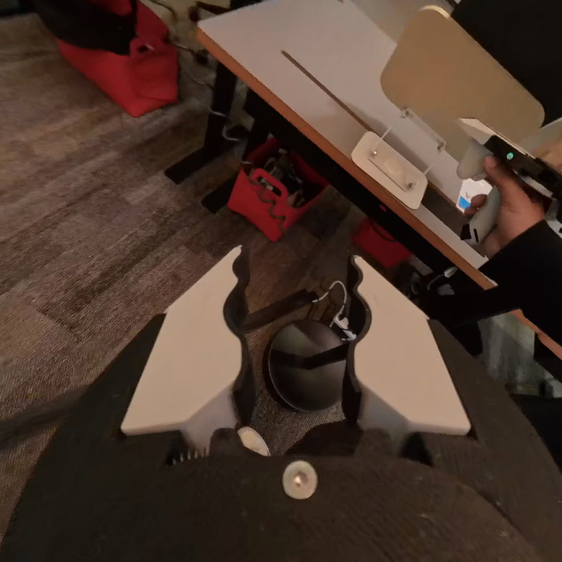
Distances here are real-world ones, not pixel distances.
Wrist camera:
The Euclidean distance from point (112, 208) to point (298, 384) measures 1.025 metres.
Point (476, 463) has a depth from the camera of 0.053 metres.
From the look of it, point (95, 416) is 0.067 metres from the camera.
